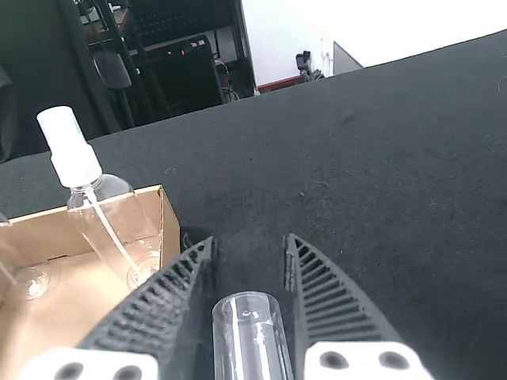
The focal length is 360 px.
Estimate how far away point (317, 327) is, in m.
0.088
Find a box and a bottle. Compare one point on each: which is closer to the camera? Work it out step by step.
Box: at (87, 290), depth: about 27.5 cm
Bottle: at (106, 213), depth: about 20.6 cm
Depths: 20.6 < 27.5
Answer: bottle
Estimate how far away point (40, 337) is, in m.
0.257
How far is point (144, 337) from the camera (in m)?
0.085
